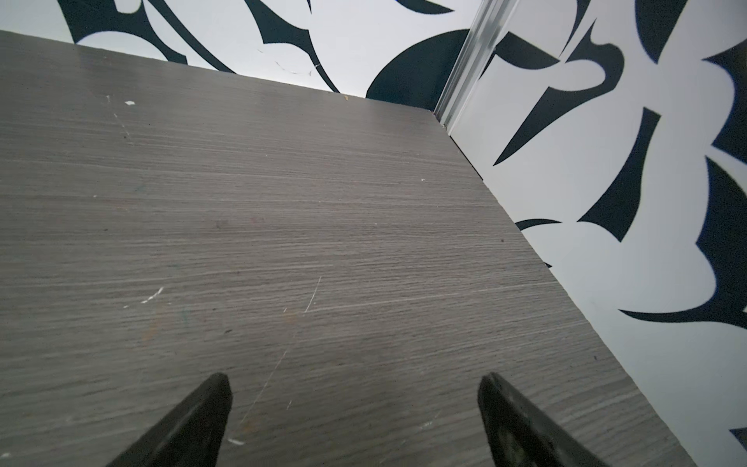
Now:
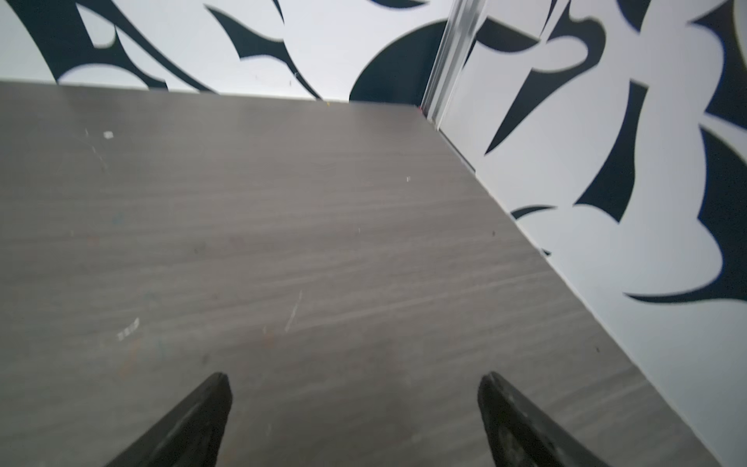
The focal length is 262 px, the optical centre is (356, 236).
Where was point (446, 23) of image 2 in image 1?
[468, 34]
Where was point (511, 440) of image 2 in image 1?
on the gripper
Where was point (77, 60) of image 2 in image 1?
[98, 24]
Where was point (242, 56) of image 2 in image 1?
[265, 41]
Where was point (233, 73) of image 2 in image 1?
[255, 57]
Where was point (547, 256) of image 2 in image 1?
[549, 268]
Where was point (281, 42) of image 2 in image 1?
[306, 32]
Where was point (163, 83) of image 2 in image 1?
[184, 58]
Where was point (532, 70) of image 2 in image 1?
[549, 88]
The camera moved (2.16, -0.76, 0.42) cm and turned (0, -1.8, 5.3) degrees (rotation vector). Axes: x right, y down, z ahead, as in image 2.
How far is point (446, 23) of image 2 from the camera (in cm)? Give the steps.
Match in image 1: (468, 34)
Lens distortion: small, but non-square pixels can throw off triangulation
Depth ≈ 40.6 cm
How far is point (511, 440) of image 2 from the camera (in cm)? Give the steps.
Match in image 1: it moves with the camera, so can't triangulate
Depth ≈ 7.7 cm
